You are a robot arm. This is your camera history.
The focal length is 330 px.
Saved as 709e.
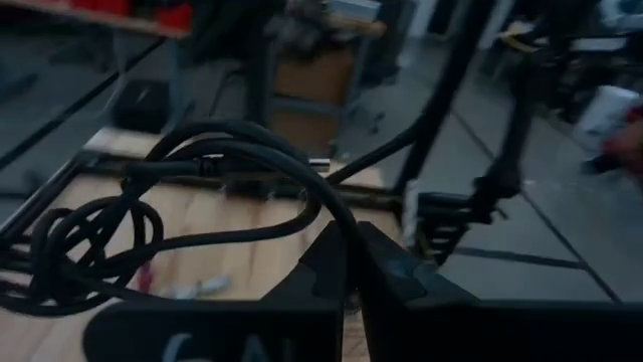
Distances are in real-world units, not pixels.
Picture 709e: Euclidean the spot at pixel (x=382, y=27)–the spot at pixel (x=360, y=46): 0.19 m.
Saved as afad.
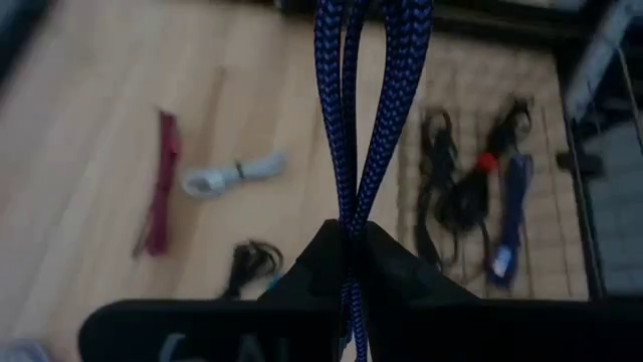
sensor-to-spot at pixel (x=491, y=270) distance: 0.36 m.
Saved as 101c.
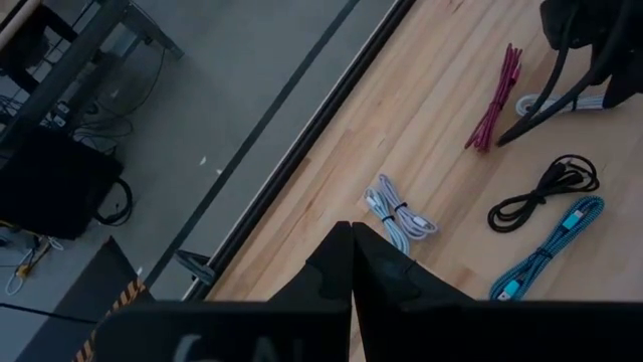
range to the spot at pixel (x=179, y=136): 2.20 m.
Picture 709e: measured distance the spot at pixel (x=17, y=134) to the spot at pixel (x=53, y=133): 0.19 m.
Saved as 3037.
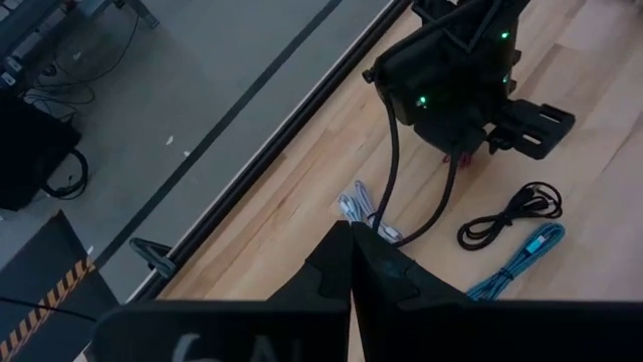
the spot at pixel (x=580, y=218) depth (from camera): 0.39 m.
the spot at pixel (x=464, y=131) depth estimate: 0.32 m.
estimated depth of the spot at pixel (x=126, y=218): 1.76 m.
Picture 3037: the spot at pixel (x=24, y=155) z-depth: 1.94 m.
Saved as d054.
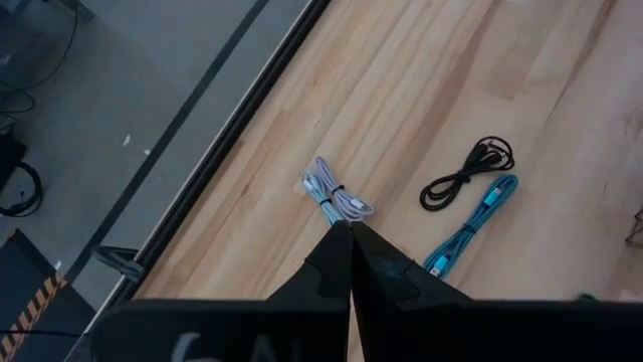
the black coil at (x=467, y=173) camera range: 0.41 m.
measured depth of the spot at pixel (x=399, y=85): 0.49 m.
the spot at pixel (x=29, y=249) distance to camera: 1.75 m.
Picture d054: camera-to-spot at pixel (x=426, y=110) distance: 0.47 m.
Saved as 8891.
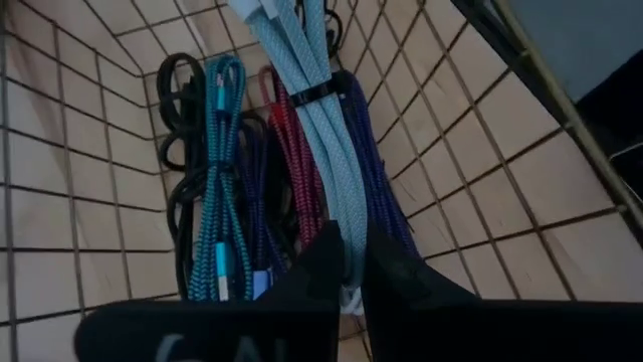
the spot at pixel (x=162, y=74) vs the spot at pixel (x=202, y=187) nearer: The spot at pixel (x=202, y=187).
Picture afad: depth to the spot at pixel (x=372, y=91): 0.44 m.
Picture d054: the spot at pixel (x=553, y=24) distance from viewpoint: 0.45 m.
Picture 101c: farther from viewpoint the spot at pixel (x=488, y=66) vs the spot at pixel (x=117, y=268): The spot at pixel (x=117, y=268).
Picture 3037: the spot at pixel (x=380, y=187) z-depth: 0.48 m.
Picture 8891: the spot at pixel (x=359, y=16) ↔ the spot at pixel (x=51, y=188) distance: 0.28 m.
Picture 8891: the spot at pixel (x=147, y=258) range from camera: 0.22 m.
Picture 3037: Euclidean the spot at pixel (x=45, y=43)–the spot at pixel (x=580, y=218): 3.21 m.
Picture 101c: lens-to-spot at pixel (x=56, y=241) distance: 2.34 m.
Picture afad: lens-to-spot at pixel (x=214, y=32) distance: 0.46 m.
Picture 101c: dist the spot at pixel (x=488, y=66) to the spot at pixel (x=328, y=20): 1.78 m.
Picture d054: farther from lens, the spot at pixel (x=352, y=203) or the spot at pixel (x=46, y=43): The spot at pixel (x=46, y=43).
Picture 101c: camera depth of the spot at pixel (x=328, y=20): 2.04 m.
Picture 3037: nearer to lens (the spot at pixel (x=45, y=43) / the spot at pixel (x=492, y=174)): The spot at pixel (x=492, y=174).
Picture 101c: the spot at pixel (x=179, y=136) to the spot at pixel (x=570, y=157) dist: 2.24 m.
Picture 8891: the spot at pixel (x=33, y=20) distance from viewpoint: 0.29 m.
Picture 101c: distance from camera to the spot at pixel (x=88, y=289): 2.00 m.
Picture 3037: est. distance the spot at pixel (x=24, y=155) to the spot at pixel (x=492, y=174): 2.53 m.
